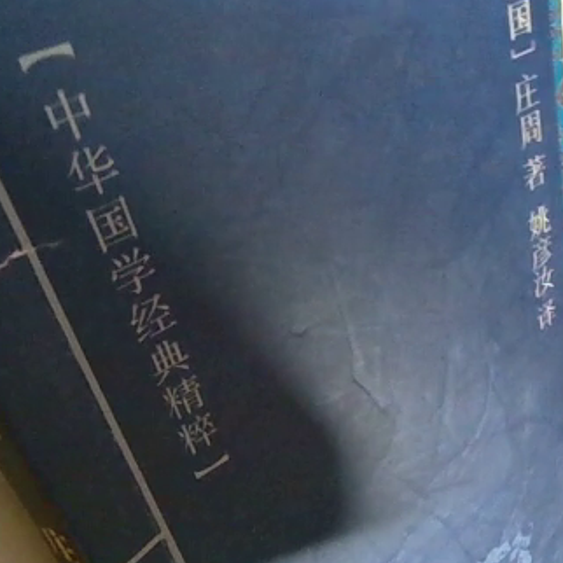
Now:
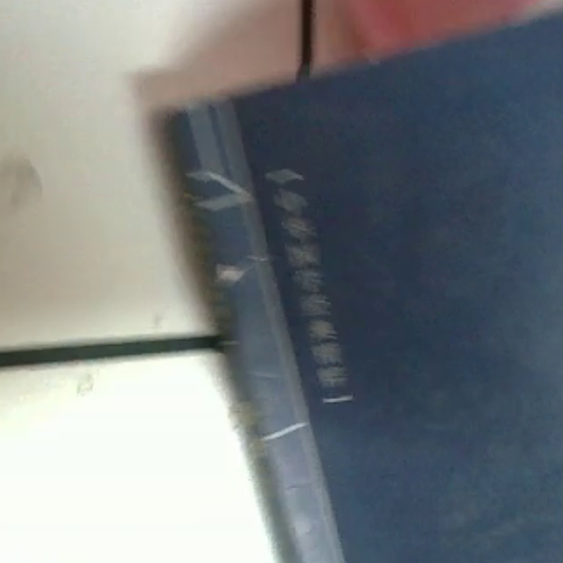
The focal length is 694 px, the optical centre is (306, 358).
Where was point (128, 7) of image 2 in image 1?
out of view
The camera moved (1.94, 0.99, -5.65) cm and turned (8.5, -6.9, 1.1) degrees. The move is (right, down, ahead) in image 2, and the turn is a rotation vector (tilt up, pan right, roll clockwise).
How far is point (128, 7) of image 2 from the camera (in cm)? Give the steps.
Same point in image 1: out of view, so can't triangulate
Estimated depth ≈ 12.8 cm
